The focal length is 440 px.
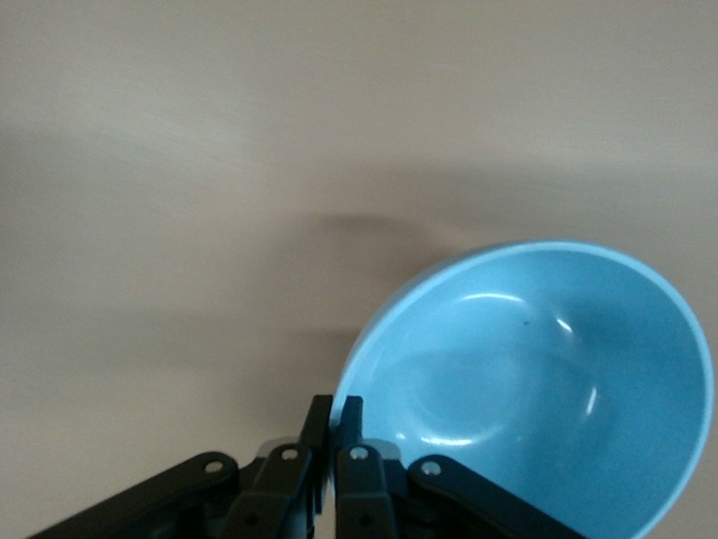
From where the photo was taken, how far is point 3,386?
0.23 m

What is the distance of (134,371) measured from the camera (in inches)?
9.06

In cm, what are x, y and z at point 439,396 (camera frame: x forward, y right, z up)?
(19.1, 3.4, -5.4)

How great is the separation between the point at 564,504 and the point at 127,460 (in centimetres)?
22.5

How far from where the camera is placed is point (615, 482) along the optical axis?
0.17 m

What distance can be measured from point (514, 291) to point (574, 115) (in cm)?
10.2

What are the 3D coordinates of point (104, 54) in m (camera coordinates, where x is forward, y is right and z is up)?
(0.196, -0.117, 0.100)

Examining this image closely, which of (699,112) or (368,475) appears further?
(699,112)

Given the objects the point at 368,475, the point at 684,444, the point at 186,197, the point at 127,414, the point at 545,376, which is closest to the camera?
the point at 368,475

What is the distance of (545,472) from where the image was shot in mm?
184

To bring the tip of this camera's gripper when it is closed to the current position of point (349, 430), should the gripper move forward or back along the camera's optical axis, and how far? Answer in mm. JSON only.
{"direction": "back", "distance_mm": 28}

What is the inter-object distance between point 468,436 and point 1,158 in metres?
0.25

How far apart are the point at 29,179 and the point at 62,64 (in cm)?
5.6

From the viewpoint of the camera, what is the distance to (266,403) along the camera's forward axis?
23.9 centimetres

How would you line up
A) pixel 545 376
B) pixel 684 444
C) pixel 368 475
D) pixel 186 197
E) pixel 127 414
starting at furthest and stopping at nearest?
pixel 127 414 > pixel 186 197 > pixel 545 376 > pixel 684 444 > pixel 368 475

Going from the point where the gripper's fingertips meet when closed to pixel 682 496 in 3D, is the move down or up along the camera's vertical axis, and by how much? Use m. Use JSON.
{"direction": "down", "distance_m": 0.076}

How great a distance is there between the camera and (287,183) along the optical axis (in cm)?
21.4

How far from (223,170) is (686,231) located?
0.24 metres

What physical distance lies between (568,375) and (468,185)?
3.96 inches

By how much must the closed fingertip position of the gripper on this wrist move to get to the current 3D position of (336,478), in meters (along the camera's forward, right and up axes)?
(-0.053, 0.004, 0.010)

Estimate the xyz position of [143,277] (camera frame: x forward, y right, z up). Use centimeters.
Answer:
(21.9, -11.1, -0.2)

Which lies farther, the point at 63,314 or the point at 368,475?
the point at 63,314

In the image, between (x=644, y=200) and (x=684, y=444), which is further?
(x=644, y=200)

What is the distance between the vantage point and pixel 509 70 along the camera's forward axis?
0.682 feet

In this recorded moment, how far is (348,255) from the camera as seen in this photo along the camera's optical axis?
8.79 inches

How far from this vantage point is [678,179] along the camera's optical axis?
225 millimetres

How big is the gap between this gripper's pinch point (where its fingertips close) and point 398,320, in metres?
0.05
